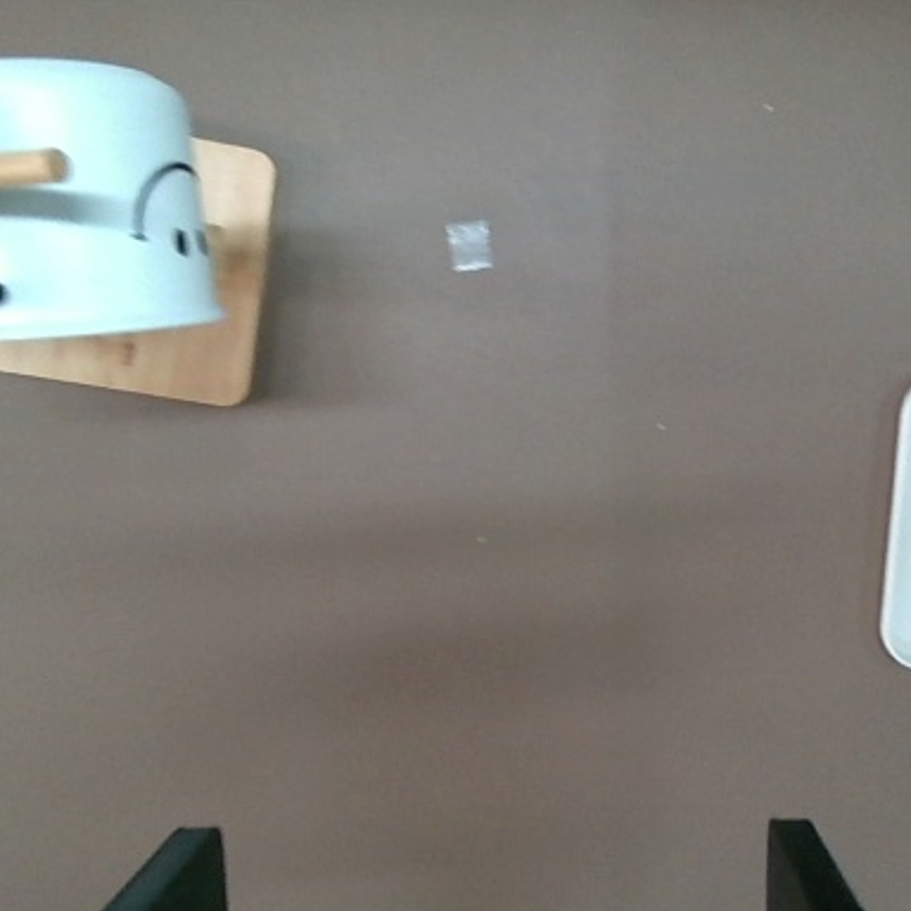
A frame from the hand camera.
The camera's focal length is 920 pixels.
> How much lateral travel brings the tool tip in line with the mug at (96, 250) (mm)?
left 146mm
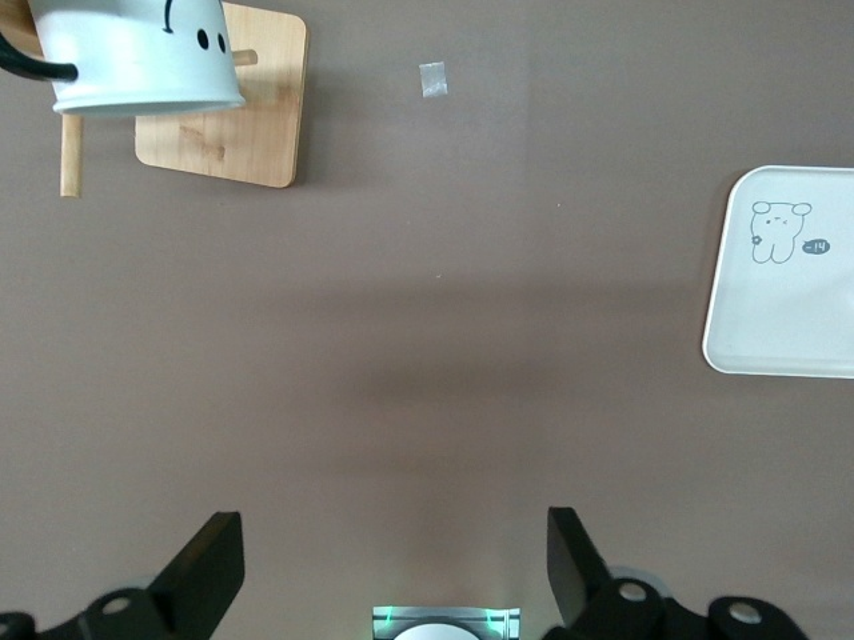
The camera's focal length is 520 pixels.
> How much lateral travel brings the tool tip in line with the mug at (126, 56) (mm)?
left 133mm
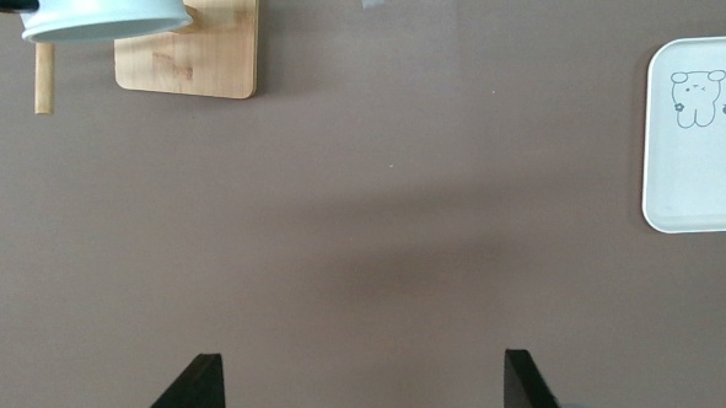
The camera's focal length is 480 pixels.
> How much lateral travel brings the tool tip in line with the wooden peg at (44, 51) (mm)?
left 226mm
